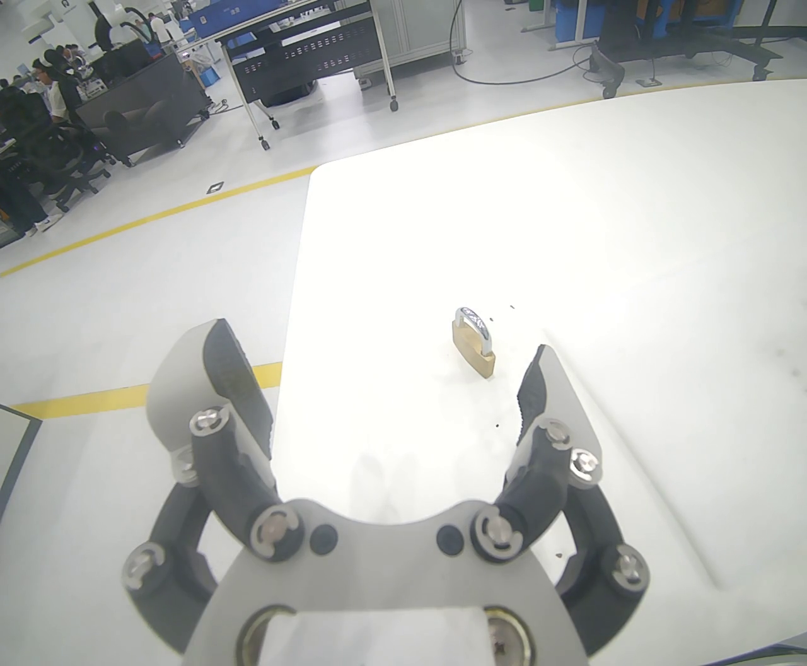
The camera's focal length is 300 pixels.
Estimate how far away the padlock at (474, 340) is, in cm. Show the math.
Physical span ≈ 5.0 cm
Endpoints: (455, 313), (493, 368)
Span in the image = √((493 - 455)² + (368 - 313)²) = 67 px
Distance from the camera = focal length · physical span / span in the image = 300 · 5.0 / 67 = 22.4 cm
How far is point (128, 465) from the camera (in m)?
1.003
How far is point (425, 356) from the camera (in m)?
0.256
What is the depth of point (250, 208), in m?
1.739
